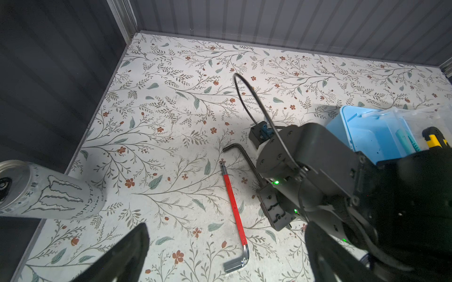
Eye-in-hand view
TCP to the Monster can @ [40, 193] along tool axis: 0.083 m
gripper lateral delta to the Monster can @ [40, 193]: left: 0.218 m
